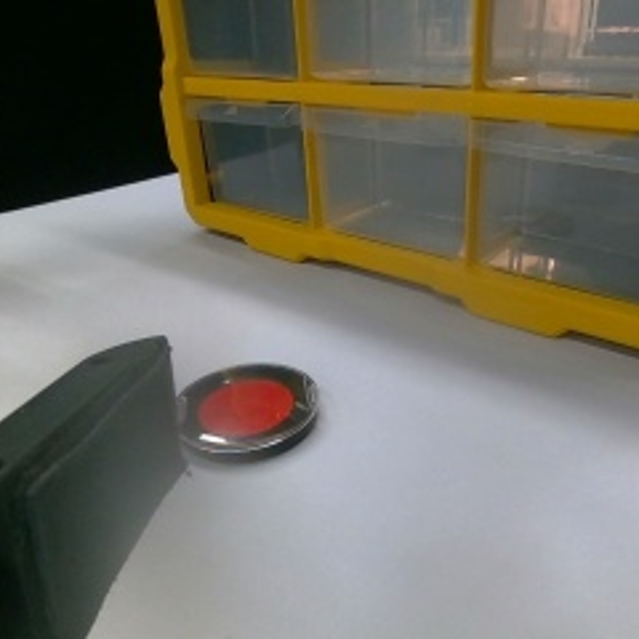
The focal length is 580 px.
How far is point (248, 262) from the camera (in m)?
0.41
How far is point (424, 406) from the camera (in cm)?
25.6
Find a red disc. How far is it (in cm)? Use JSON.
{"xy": [248, 406], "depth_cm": 24.5}
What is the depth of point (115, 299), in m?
0.36
